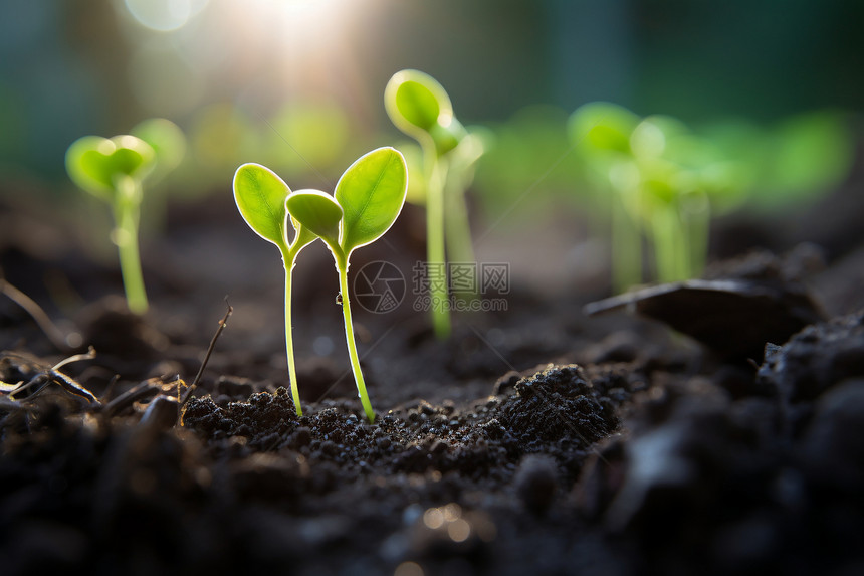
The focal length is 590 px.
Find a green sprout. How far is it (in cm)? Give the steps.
Position in the image: (355, 224)
Endpoints: (363, 156), (367, 417)
Apparent size = √((367 − 363)² + (417 − 156)²) = 261 px
True size ≈ 3.7 cm
Depth = focal length × true size / apparent size = 590 × 3.7 / 261 = 8.4 cm
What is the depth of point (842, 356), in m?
0.070
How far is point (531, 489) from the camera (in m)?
0.070
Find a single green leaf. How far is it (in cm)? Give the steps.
Position in the image: (371, 196)
Endpoints: (348, 253), (391, 148)
Apparent size = √((391 − 348)² + (253 − 148)²) = 113 px
True size ≈ 1.6 cm
Depth = focal length × true size / apparent size = 590 × 1.6 / 113 = 8.4 cm
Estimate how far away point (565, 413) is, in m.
0.088
